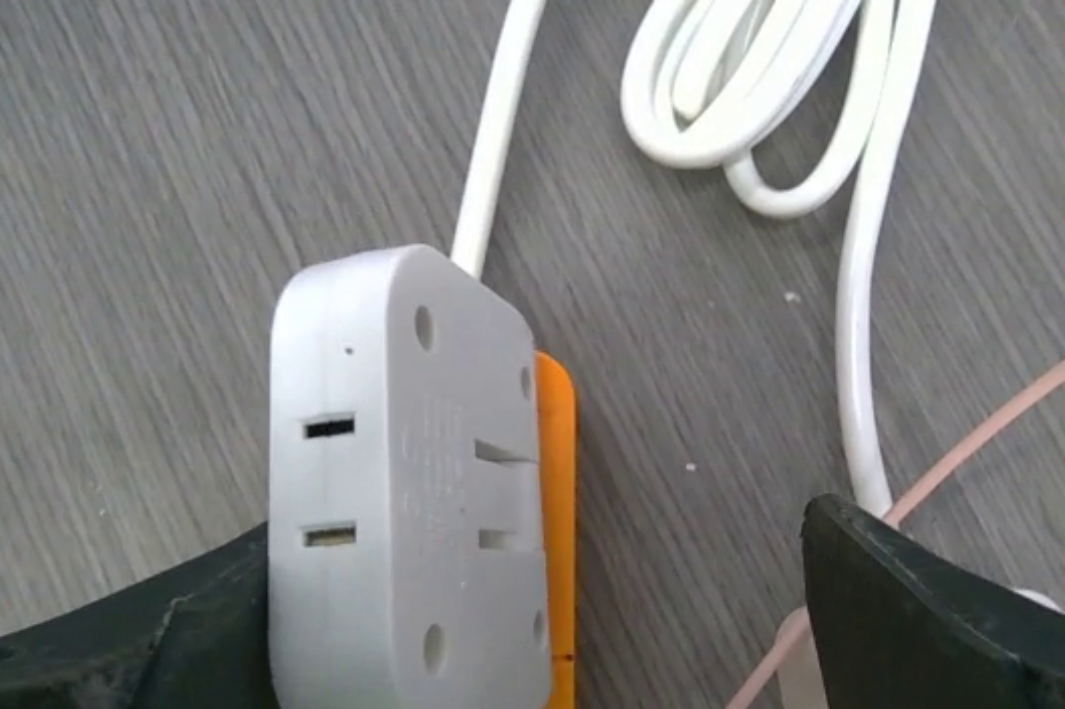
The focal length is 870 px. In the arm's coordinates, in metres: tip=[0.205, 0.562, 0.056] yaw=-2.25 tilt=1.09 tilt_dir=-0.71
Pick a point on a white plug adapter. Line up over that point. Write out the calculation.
White plug adapter: pixel (405, 520)
Where the gripper would land: (581, 511)
Error right in the image: about -0.023 m
Error up in the image: about -0.006 m
Image right, in the arm's axes = (cos(yaw), sin(yaw)) = (cos(-2.25), sin(-2.25)) = (-0.628, -0.778)
Image up, in the arm's axes = (-sin(yaw), cos(yaw)) = (0.778, -0.628)
Move = error right * image right + error up * image up = -0.023 * (-0.628, -0.778) + (-0.006) * (0.778, -0.628) = (0.010, 0.022) m
Target = tip + move = (0.205, 0.562) + (0.010, 0.022) = (0.215, 0.584) m
Distance to move = sqrt(0.010^2 + 0.022^2) = 0.024 m
Already lined up (within 0.02 m)? 0.024 >= 0.02, so no
